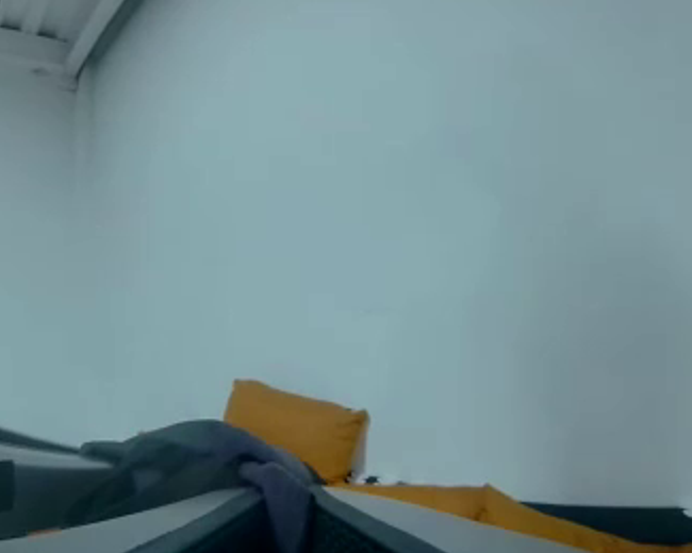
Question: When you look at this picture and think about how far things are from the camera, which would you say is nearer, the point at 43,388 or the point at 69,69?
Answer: the point at 43,388

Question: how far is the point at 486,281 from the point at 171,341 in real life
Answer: 95.2 cm

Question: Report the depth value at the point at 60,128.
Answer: 141.2 cm

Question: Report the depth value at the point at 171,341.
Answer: 96.7 cm

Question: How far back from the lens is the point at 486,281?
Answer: 54.3 cm

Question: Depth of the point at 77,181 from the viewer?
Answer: 144.4 cm

